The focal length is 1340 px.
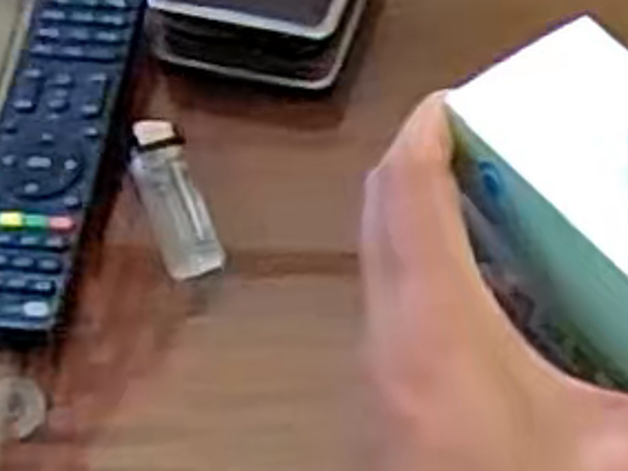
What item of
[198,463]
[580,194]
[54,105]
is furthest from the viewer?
[54,105]

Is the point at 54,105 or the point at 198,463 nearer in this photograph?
the point at 198,463

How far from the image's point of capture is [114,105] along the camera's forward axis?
0.53m

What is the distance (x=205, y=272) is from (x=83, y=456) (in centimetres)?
7.9

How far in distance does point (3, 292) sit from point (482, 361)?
234 mm

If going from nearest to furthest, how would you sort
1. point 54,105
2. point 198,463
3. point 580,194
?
point 580,194
point 198,463
point 54,105

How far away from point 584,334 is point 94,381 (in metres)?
0.22

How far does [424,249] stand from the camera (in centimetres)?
33.2

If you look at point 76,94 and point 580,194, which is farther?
point 76,94

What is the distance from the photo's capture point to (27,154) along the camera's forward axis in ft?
1.72

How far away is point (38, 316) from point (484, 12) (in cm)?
66.3

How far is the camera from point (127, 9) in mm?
562

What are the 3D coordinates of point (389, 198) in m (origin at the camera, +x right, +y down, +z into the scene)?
(0.019, -0.009, 0.338)

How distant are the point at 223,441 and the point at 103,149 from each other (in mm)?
125

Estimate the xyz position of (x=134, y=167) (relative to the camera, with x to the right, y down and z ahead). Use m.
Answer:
(-0.069, -0.026, 0.528)

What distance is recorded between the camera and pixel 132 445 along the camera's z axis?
48.2 cm

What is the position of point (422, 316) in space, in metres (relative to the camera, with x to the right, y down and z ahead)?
(0.027, 0.020, 0.329)

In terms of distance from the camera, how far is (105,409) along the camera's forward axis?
49.0 centimetres

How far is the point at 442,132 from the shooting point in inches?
13.34

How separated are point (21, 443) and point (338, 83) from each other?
0.20 metres

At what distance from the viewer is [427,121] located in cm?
34.0

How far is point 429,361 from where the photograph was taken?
1.066 feet

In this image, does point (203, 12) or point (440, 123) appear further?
point (203, 12)
